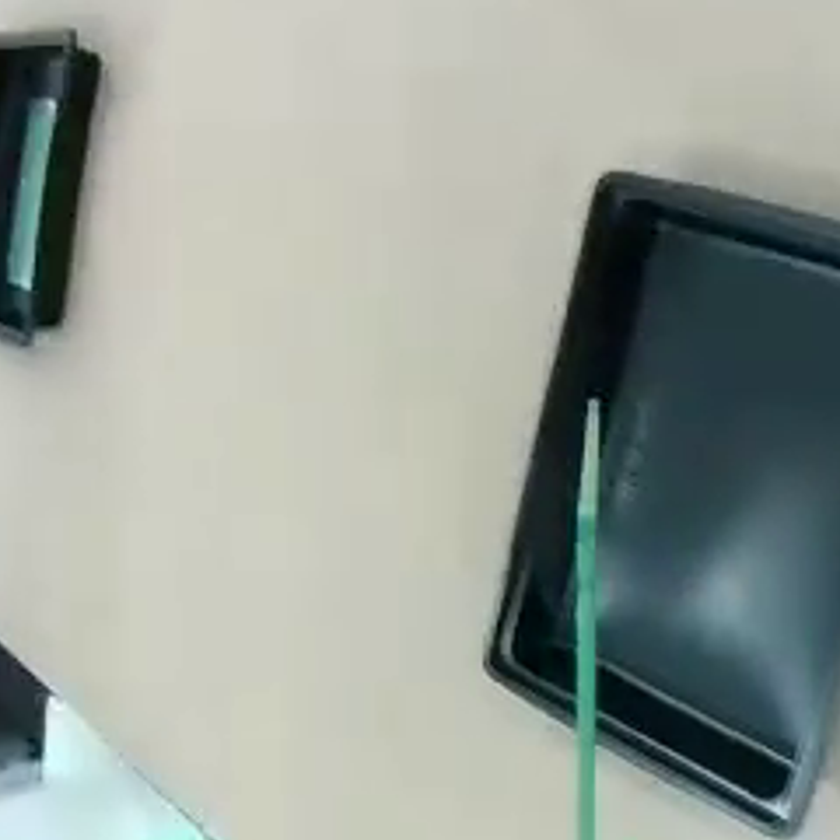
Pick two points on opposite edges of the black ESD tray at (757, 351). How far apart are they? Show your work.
Physical span ≈ 19.2 cm
Opposite edges: (622, 752), (793, 211)
Span in pixels = √((793 - 622)² + (752 - 211)²) = 567 px
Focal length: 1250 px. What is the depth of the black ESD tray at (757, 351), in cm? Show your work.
Distance = focal length × physical span / span in pixels = 1250 × 19.2 / 567 = 42.3 cm
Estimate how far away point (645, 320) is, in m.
0.44
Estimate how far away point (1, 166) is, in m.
0.72
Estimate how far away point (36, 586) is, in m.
0.75
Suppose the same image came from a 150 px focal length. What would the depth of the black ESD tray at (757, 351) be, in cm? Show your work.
Distance = focal length × physical span / span in pixels = 150 × 19.2 / 567 = 5.1 cm
